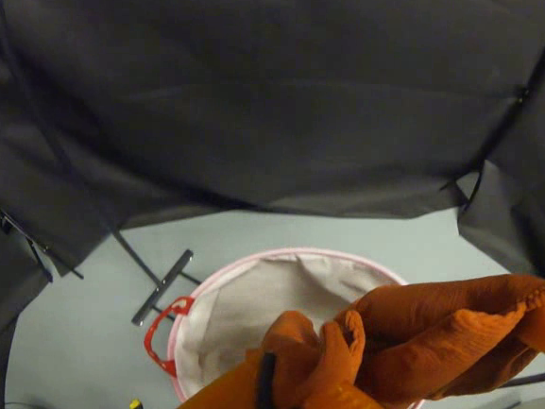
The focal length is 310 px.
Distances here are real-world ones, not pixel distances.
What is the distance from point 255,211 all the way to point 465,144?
77.8 centimetres

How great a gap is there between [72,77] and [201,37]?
309mm

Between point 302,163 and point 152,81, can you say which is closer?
point 152,81

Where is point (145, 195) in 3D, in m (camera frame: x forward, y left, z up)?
(0.863, 0.385, 0.032)

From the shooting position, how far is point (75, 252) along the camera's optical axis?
0.94 m

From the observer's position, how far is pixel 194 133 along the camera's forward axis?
697mm

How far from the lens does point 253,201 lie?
934mm

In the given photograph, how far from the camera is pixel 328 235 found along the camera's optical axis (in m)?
1.10

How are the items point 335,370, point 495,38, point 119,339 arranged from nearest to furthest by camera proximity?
1. point 335,370
2. point 495,38
3. point 119,339

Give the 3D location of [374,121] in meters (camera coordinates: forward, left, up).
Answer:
(0.711, -0.258, 0.242)

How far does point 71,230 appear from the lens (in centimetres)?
87.2

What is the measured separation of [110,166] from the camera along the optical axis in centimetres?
74.9

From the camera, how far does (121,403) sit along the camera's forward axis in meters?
0.69

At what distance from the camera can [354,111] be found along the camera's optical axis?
683 mm

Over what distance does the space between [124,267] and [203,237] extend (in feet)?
1.06

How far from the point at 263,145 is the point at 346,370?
27.31 inches

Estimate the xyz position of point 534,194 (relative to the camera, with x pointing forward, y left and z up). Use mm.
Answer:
(745, -894, 55)

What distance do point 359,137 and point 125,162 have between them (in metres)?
0.63

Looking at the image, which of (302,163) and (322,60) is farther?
(302,163)

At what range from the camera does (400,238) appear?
3.633 ft

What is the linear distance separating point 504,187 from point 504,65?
532mm

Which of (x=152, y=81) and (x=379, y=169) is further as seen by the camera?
(x=379, y=169)

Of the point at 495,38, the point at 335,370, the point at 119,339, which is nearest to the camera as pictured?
the point at 335,370
